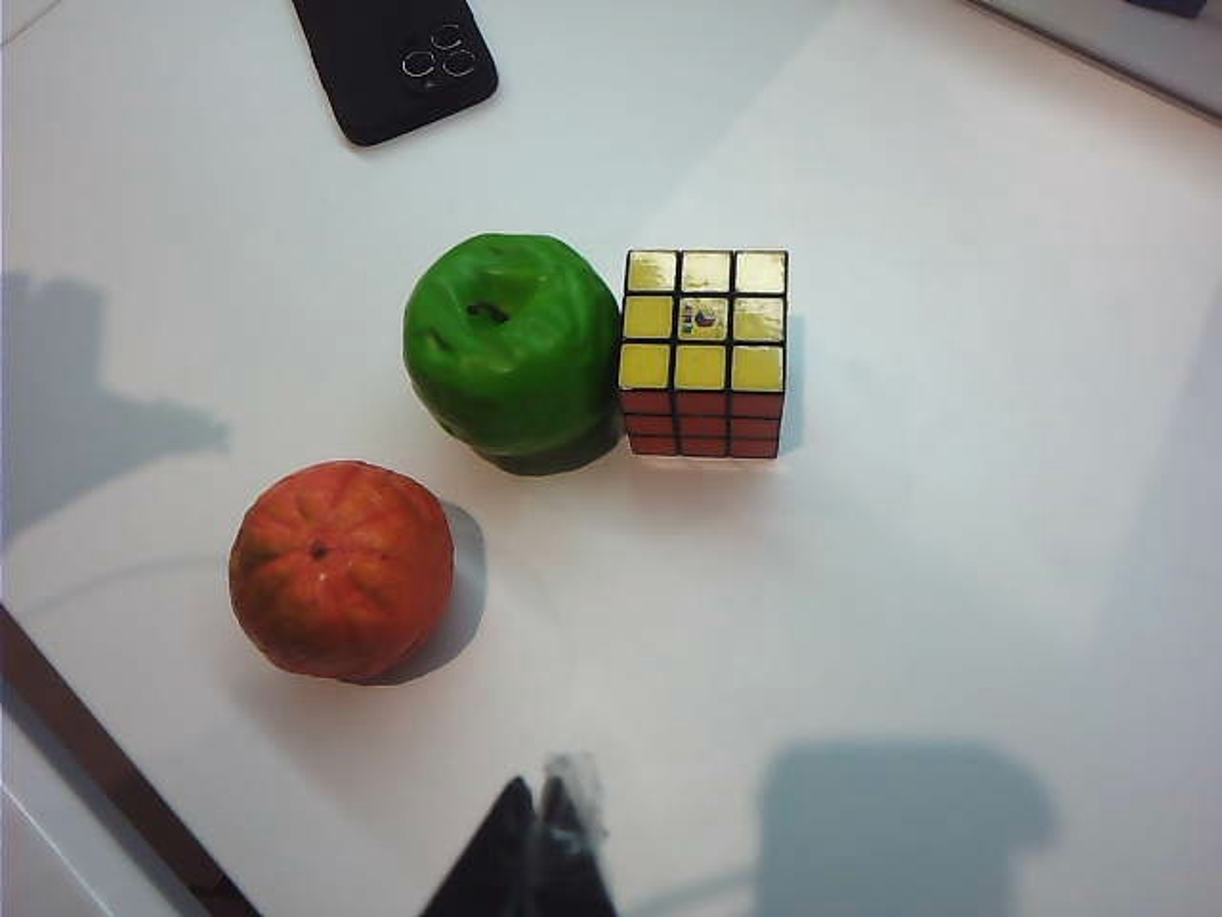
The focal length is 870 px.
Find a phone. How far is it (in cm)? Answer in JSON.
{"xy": [401, 65], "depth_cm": 42.2}
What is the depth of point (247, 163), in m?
0.423
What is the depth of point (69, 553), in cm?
35.5
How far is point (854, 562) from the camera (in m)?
0.319
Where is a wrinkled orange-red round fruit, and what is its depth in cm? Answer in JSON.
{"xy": [340, 558], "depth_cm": 26.8}
